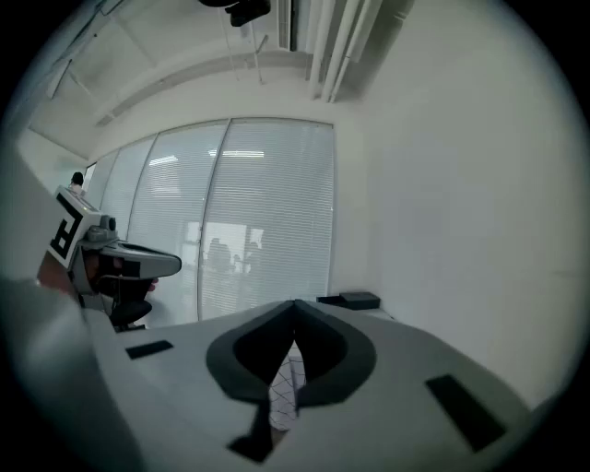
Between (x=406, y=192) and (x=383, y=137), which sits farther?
(x=383, y=137)

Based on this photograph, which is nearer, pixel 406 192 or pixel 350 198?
pixel 406 192

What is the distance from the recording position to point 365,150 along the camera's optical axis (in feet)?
3.533

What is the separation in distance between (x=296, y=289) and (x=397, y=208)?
889 mm

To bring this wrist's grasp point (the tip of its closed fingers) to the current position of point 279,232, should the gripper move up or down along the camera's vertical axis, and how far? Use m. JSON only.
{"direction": "up", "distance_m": 0.070}

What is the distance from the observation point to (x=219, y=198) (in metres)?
1.039

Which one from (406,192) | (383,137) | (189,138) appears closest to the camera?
(406,192)

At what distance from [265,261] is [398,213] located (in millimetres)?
949

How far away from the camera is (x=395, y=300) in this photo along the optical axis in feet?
2.118

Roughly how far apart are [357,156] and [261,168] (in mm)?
860

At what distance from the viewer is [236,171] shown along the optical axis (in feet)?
3.486

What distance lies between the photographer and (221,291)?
99.2cm

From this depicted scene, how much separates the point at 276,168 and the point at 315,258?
0.800 metres

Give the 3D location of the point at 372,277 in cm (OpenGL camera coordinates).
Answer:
(55.5, -30.8, -90.2)

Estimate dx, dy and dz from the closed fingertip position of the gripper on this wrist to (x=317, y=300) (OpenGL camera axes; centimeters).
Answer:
(15.3, -37.9, -76.2)

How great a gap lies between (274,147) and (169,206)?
110.2 cm

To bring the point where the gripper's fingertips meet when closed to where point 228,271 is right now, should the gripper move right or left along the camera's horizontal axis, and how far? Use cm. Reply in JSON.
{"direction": "left", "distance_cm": 51.8}

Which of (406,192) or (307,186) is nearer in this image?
(406,192)

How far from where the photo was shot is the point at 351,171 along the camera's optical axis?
1.093 metres

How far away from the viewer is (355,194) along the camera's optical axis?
1.075 meters

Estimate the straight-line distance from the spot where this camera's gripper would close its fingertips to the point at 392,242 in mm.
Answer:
878

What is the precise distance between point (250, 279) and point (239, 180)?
0.805 metres

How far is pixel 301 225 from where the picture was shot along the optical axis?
106.0 centimetres

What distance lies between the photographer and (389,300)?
2.283ft

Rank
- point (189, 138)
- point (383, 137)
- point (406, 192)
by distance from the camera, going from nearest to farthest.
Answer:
point (406, 192), point (383, 137), point (189, 138)

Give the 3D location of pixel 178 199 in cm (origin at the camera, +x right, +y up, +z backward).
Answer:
(-105.2, 31.9, -101.5)

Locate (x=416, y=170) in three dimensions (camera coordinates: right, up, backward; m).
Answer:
(0.638, 0.344, -0.559)
